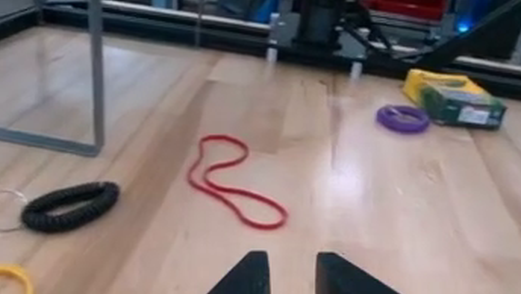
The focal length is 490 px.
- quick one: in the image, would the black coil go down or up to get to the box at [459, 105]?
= up
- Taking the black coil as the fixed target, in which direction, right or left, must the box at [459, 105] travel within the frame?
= left
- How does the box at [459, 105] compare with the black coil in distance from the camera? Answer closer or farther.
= farther
